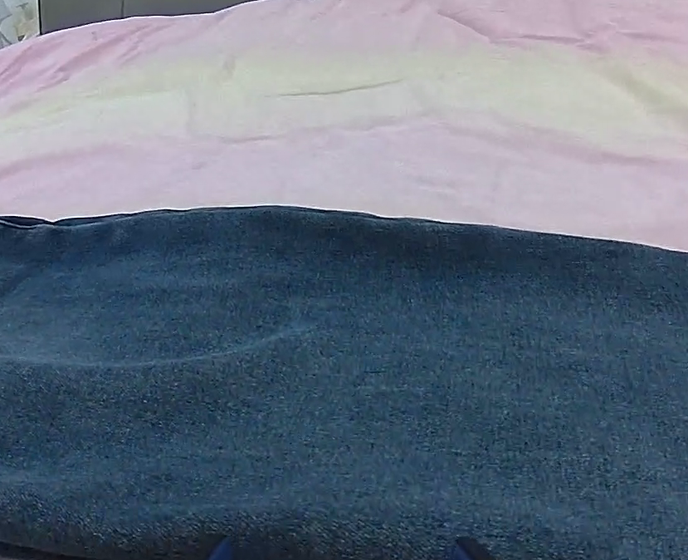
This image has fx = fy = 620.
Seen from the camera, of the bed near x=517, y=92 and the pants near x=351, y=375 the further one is the bed.
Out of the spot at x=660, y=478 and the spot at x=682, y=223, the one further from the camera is the spot at x=682, y=223.
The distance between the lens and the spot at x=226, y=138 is 501 mm.
